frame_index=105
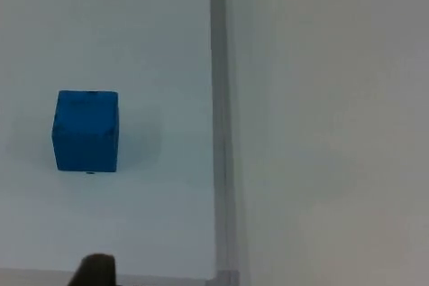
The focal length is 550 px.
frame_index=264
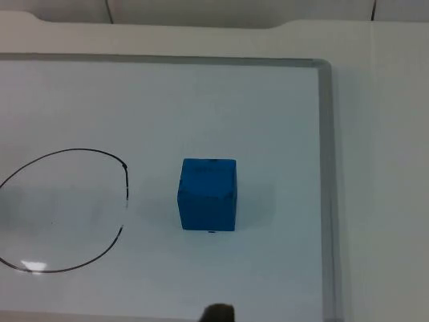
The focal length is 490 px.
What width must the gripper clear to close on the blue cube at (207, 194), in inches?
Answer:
About 2.1 inches
